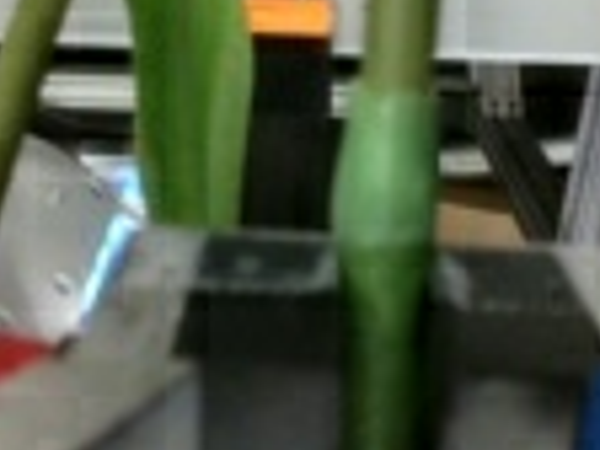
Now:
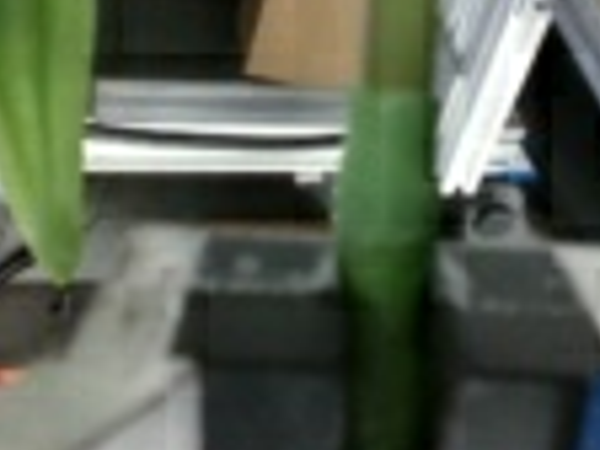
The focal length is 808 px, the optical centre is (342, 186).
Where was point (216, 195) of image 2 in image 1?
out of view
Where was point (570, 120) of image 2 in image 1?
out of view
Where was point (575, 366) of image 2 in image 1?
on the gripper
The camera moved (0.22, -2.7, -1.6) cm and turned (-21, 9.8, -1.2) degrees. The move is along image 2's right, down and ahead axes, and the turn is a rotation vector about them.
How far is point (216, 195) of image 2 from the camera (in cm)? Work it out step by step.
Match in image 1: out of view, so can't triangulate
Estimated depth: about 163.3 cm
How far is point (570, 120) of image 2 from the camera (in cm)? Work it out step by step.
Match in image 1: out of view, so can't triangulate
Estimated depth: about 58.0 cm
